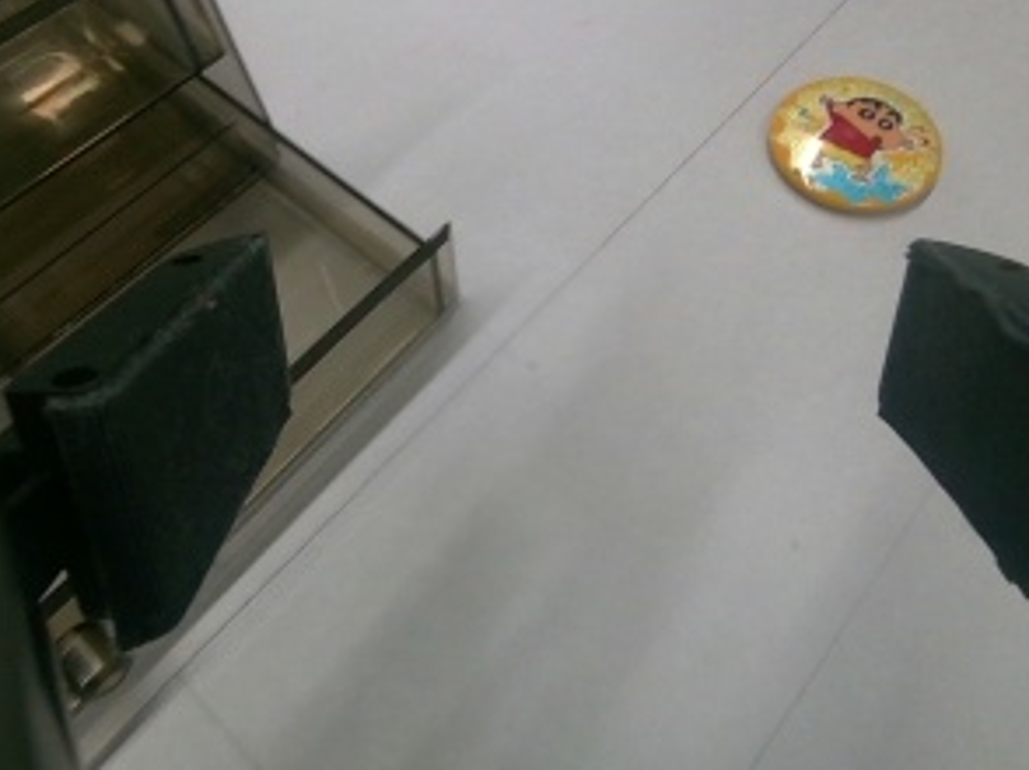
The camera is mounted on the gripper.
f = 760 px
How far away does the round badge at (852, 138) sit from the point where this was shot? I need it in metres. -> 0.199 m.
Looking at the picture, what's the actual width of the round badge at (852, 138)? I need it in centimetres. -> 4.4 cm.
